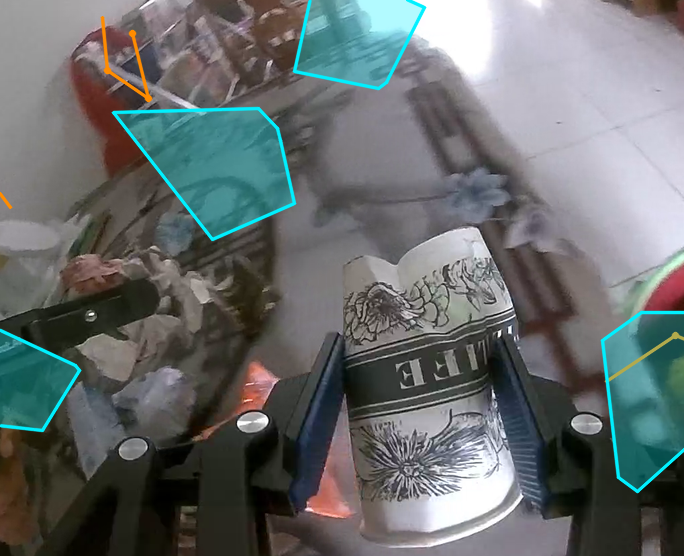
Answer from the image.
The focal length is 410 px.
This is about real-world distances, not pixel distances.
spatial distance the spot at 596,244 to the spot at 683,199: 14.0 inches.
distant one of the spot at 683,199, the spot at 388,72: The spot at 683,199.
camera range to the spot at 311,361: 12.3 inches.
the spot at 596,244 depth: 40.1 inches.
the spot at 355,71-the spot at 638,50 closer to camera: The spot at 355,71.
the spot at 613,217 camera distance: 40.6 inches.
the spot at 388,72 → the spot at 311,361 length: 16.4 inches.
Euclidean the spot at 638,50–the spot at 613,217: 44.7 inches.
